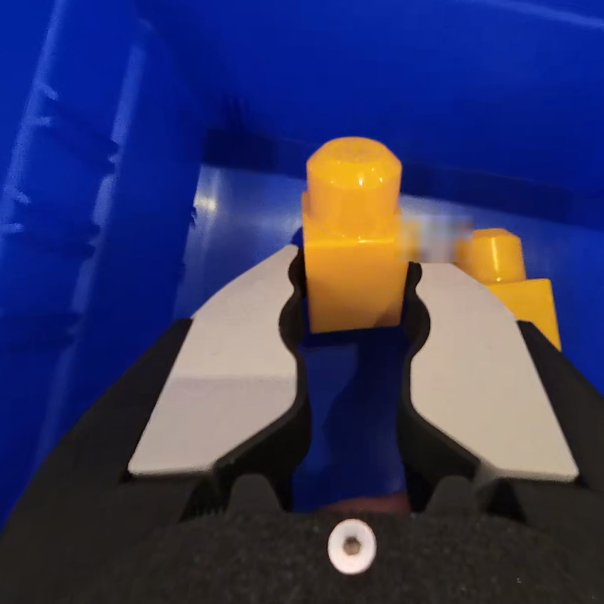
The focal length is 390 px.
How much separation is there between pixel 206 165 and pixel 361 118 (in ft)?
0.218

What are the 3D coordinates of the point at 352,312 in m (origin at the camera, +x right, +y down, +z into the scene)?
(0.018, 0.003, 0.125)

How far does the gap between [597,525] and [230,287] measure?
9.0cm

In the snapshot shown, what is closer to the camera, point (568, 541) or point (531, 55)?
point (568, 541)

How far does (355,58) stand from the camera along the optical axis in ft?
0.364

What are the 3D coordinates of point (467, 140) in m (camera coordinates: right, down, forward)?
(0.065, -0.063, 0.139)

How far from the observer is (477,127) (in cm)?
13.0

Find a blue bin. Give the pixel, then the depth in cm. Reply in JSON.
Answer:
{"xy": [395, 42], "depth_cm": 10.2}

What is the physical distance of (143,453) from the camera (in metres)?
0.070

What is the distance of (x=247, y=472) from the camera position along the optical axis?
0.230ft

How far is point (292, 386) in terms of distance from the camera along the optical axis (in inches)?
3.07

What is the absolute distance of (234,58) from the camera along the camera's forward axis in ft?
0.403

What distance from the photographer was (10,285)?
9.1cm

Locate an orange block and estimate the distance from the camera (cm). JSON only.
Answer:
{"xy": [352, 266], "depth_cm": 11.2}

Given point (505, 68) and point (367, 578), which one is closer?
point (367, 578)

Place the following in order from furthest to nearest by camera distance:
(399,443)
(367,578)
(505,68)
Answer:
(505,68)
(399,443)
(367,578)

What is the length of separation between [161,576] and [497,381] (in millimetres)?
62

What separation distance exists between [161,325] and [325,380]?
65 mm

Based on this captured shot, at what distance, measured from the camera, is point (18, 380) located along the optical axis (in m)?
0.098
